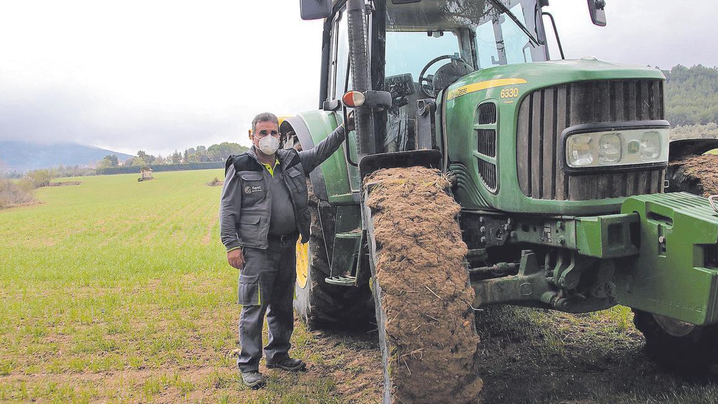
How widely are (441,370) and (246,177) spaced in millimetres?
2004

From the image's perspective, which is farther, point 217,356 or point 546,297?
point 217,356

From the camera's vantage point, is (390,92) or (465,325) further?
(390,92)

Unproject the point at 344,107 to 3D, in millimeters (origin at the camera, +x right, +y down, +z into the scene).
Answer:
(-111, -707, 4349)

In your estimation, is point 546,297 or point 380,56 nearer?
point 546,297

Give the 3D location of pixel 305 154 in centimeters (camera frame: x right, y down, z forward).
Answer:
(-40, -35, 431)

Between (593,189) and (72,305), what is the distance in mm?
6077

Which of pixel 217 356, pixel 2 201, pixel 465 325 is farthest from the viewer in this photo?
pixel 2 201

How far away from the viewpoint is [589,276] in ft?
10.7

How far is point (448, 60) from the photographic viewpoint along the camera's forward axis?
14.1ft

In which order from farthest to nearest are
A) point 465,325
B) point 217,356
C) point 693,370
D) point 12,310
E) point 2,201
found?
1. point 2,201
2. point 12,310
3. point 217,356
4. point 693,370
5. point 465,325

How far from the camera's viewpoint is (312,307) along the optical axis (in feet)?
16.0

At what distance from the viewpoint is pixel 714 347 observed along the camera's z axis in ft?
11.8

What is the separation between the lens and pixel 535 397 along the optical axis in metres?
3.51

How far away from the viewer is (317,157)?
4310mm

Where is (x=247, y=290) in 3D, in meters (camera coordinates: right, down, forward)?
(-0.77, 0.60, 3.98)

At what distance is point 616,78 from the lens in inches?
118

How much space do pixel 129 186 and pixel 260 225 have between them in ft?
190

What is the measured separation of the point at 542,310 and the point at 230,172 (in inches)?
130

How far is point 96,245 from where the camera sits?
14814 millimetres

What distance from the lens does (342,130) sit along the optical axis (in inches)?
166

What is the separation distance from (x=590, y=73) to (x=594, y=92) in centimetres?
10

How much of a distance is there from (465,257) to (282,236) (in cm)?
165
